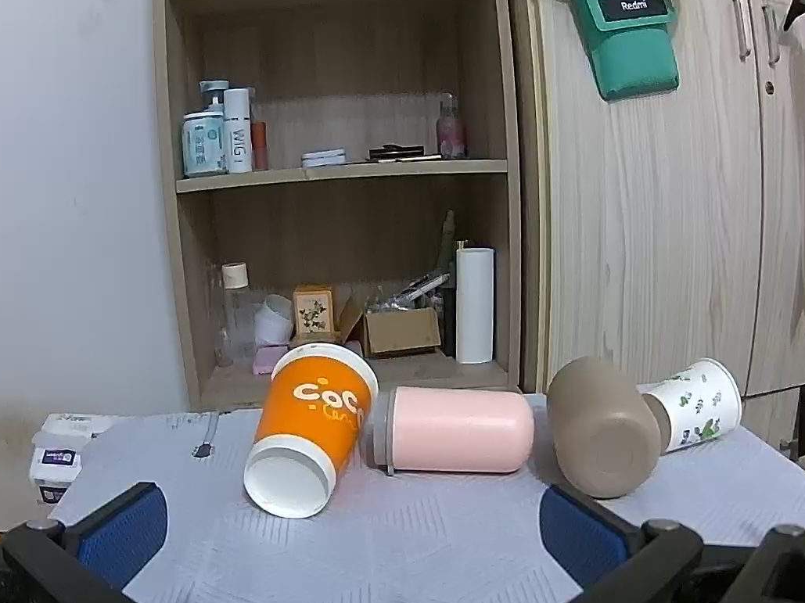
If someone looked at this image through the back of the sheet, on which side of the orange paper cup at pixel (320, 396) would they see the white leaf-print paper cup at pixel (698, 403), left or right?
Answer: left
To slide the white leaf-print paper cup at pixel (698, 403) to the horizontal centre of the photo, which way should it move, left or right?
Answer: left
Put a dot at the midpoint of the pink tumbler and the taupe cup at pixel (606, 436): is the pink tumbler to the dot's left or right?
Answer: left
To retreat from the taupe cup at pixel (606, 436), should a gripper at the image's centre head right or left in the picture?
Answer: left
